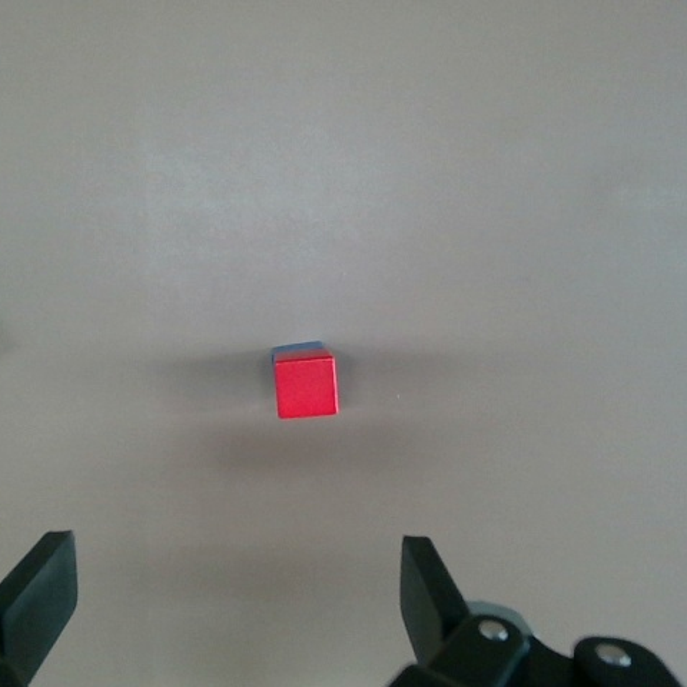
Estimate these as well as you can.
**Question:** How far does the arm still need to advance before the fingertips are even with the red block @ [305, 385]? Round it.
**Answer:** Looks like 0.29 meters.

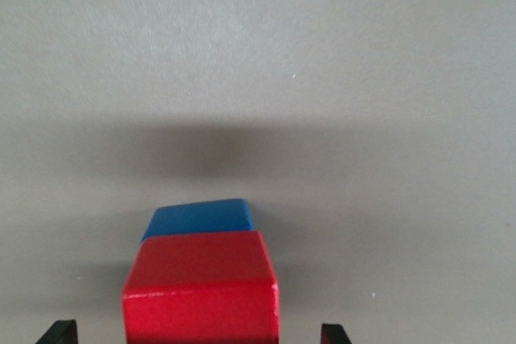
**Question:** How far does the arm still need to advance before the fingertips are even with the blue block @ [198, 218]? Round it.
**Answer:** Looks like 0.04 meters.

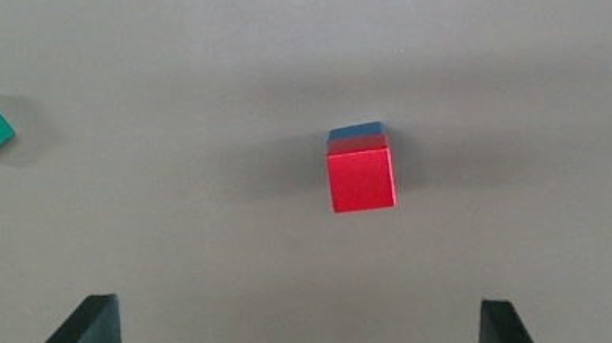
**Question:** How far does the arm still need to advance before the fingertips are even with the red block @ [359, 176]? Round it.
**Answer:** Looks like 0.31 meters.

